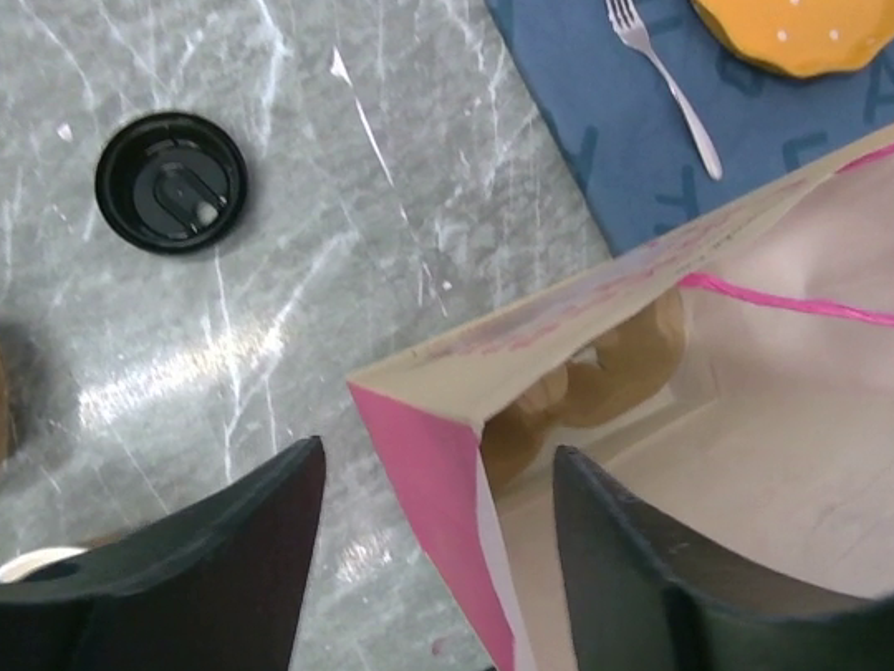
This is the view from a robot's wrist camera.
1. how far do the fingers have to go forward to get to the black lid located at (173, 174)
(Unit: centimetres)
27.4 centimetres
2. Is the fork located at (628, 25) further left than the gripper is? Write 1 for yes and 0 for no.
0
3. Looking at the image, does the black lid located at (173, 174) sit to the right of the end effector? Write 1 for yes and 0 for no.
0
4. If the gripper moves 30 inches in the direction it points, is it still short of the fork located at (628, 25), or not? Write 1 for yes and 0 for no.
0
